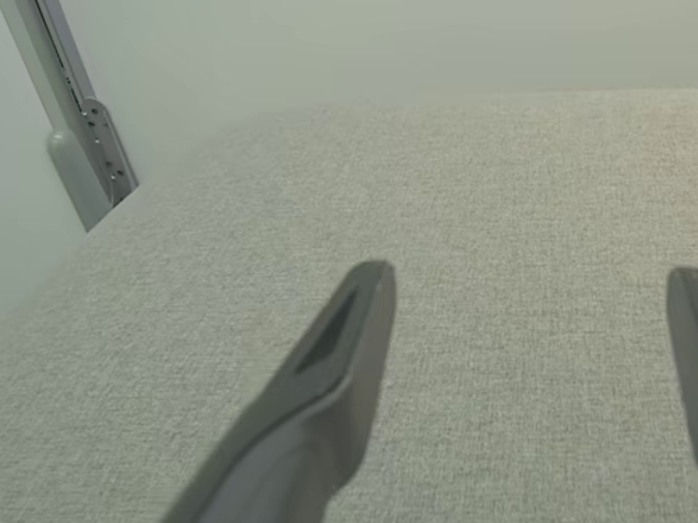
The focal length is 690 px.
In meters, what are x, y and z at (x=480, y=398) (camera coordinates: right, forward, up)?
(0.048, 0.248, -0.051)

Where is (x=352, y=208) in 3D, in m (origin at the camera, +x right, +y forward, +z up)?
(0.003, 0.380, 0.029)

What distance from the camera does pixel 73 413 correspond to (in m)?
0.300

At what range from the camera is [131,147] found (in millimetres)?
1063

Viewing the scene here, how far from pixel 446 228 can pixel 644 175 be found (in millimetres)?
113

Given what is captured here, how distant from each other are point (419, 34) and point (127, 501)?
0.713 m

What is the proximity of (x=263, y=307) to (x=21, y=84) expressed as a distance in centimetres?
67.1

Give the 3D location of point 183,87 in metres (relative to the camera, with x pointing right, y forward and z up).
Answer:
(-0.215, 0.982, 0.235)

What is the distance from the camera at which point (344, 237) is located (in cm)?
35.7

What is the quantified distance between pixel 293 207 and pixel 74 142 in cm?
62.7

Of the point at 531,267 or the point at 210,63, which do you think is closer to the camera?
the point at 531,267

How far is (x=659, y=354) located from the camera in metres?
0.242

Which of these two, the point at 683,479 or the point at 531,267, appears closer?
the point at 683,479

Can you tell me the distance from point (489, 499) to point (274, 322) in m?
0.131

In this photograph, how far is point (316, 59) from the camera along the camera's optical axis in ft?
2.963

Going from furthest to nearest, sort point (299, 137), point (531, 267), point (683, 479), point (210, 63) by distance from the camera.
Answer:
1. point (210, 63)
2. point (299, 137)
3. point (531, 267)
4. point (683, 479)

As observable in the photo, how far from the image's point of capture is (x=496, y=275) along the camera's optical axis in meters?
0.302

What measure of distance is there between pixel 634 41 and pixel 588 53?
2.27 inches

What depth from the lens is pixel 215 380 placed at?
292 millimetres

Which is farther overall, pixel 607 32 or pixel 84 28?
pixel 84 28

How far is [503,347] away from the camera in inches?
10.44

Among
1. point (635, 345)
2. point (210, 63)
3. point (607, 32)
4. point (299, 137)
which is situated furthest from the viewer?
point (210, 63)

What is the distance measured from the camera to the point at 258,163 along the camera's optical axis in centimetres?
46.5
